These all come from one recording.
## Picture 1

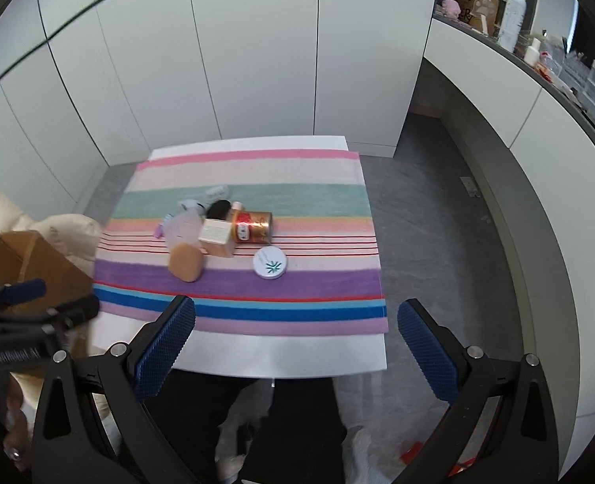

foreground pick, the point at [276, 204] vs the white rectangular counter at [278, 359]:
The white rectangular counter at [278, 359]
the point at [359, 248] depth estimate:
46 cm
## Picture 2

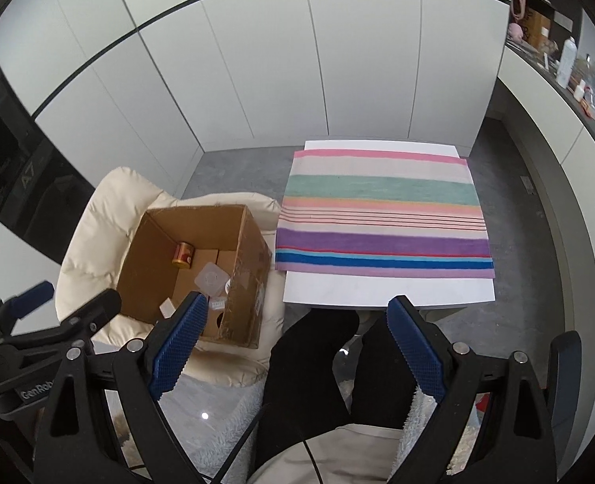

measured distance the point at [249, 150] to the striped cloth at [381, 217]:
119 cm
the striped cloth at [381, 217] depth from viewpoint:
62 cm
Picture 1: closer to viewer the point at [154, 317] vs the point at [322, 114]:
The point at [154, 317]
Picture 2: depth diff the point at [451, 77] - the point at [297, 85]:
-30 cm
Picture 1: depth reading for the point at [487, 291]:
84 cm
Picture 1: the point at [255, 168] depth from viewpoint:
57 cm
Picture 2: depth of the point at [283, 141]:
142 cm
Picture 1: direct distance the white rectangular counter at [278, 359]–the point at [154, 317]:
24 cm
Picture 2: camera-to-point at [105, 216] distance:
52 cm
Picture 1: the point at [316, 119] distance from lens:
99 cm
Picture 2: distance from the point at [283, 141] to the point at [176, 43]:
89 cm
